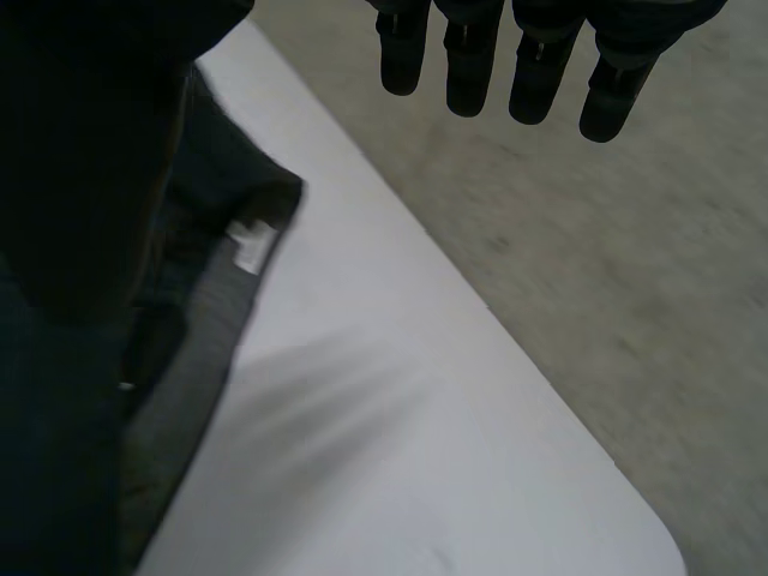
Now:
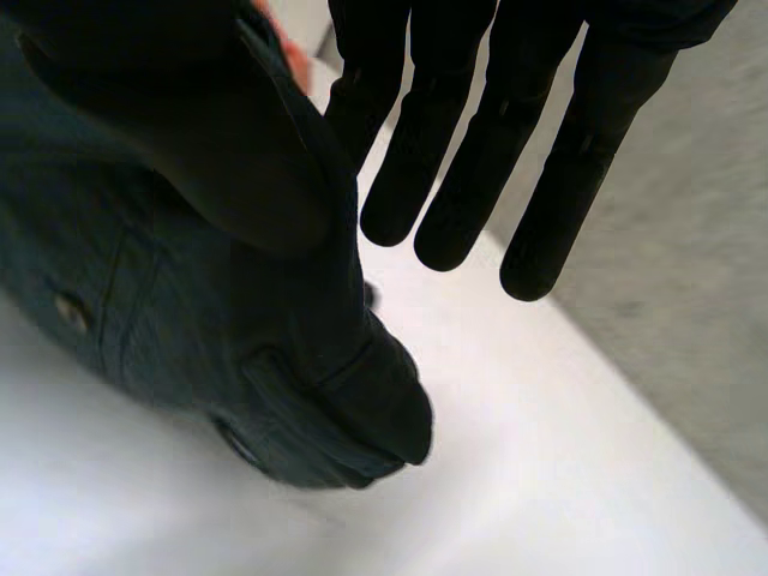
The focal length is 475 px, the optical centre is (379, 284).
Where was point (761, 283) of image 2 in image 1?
[612, 219]
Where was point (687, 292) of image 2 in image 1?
[551, 227]
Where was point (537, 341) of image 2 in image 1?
[413, 270]
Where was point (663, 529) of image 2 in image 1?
[516, 440]
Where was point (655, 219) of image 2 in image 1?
[529, 156]
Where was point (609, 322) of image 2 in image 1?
[481, 257]
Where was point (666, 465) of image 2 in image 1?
[523, 388]
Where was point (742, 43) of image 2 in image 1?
out of view
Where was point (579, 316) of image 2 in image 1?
[454, 252]
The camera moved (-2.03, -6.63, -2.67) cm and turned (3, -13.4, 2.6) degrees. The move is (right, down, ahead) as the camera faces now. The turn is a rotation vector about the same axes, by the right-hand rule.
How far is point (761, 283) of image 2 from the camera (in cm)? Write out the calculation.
Match in image 1: (612, 219)
Lens distortion: small
Without the rotation = (612, 219) rotated by (-3, 13.4, -2.6) degrees = (765, 221)
Disparity in y = 221 − 283 = -62 px
Pixels from centre = 221 − 284 = -63 px
Depth = (focal length × move down − pixels from centre × move ahead) ÷ disparity = (475 × (-6.63) − (-63) × (-2.67)) ÷ (-62) = (-3149.25 − 168.21) ÷ (-62) = -3317.46 ÷ (-62) = 53.5 cm
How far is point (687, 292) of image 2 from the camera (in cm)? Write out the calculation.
Match in image 1: (551, 227)
Lens distortion: small
Without the rotation = (551, 227) rotated by (-3, 13.4, -2.6) degrees = (687, 235)
Disparity in y = 235 − 292 = -57 px
Pixels from centre = 235 − 284 = -49 px
Depth = (focal length × move down − pixels from centre × move ahead) ÷ disparity = (475 × (-6.63) − (-49) × (-2.67)) ÷ (-57) = (-3149.25 − 130.83) ÷ (-57) = -3280.08 ÷ (-57) = 57.5 cm
